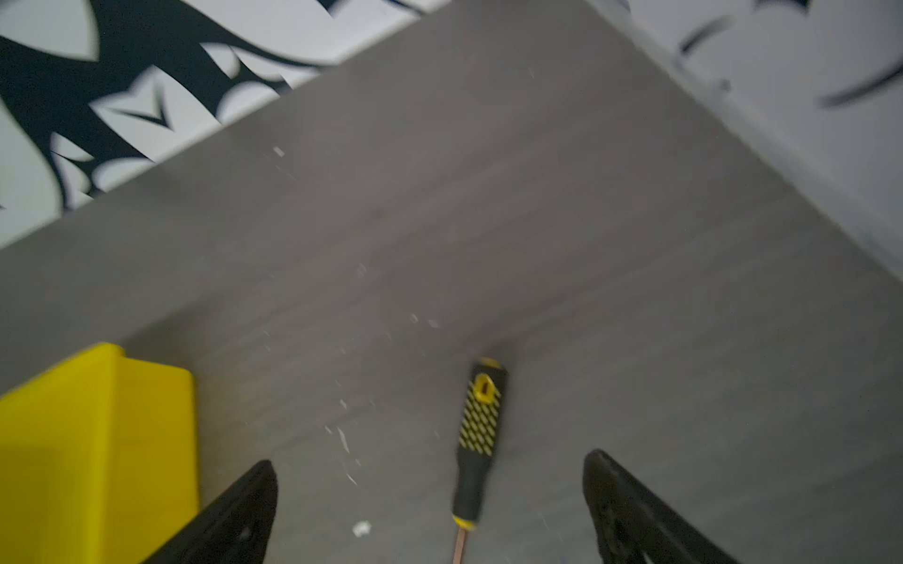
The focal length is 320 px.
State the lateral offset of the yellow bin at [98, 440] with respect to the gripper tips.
Left by 225 mm.
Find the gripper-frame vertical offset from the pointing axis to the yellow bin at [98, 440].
Down by 96 mm.
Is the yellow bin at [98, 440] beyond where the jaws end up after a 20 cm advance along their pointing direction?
No.
